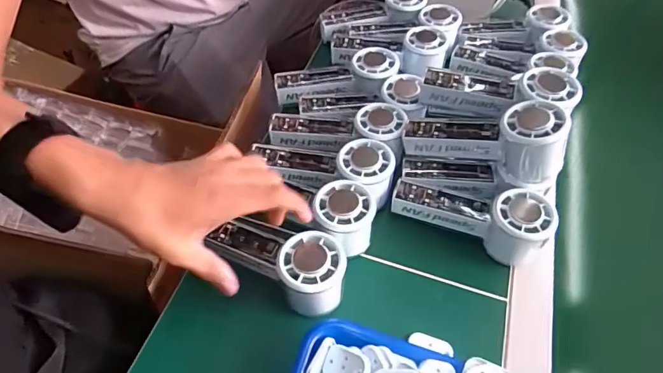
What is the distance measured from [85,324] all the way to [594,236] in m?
2.293

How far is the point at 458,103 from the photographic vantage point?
1.567 ft

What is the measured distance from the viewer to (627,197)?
1956mm

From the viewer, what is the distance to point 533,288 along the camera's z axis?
1.508 feet

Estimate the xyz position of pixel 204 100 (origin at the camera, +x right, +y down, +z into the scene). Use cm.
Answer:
(-23.8, -16.0, 85.3)

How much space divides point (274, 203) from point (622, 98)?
1.726m

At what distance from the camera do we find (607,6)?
140.9 centimetres

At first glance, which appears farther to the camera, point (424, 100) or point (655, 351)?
point (655, 351)

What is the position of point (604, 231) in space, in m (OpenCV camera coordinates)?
(1.267, 0.208, 2.116)

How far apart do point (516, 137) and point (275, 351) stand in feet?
0.927

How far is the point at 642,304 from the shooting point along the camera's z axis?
2073 mm

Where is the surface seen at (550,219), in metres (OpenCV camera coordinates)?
(0.201, 0.031, 0.419)

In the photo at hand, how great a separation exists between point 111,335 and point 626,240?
7.415 feet

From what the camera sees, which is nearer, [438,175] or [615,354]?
[438,175]

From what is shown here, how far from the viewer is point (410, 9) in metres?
0.628

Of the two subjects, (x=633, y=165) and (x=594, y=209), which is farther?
(x=594, y=209)

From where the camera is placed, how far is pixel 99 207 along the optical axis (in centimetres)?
33.4

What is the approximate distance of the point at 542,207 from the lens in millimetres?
427

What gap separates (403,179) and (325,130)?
0.102 metres

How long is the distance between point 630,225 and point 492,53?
1.830 metres

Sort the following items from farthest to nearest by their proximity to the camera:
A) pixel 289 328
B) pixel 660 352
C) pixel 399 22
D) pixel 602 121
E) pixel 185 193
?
1. pixel 660 352
2. pixel 602 121
3. pixel 399 22
4. pixel 289 328
5. pixel 185 193

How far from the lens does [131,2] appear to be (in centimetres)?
77.2

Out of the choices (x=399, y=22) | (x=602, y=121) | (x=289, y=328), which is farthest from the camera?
(x=602, y=121)
